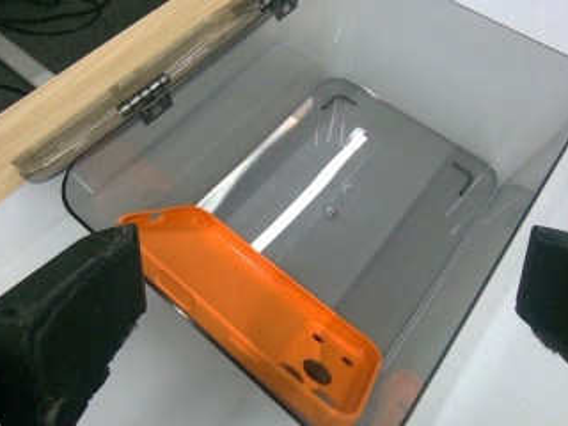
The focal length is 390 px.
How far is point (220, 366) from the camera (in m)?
0.23
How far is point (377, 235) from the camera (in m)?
0.27
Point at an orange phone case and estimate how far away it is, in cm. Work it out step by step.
Position in the image: (307, 355)
Edges: (128, 215), (365, 402)
Apparent size = sqrt((365 - 128)^2 + (402 - 215)^2) = 302 px
Physical size: about 15.5 cm
Distance from the camera = focal length * physical size / apparent size = 390 * 15.5 / 302 = 20.0 cm
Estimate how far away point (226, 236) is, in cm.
24.8
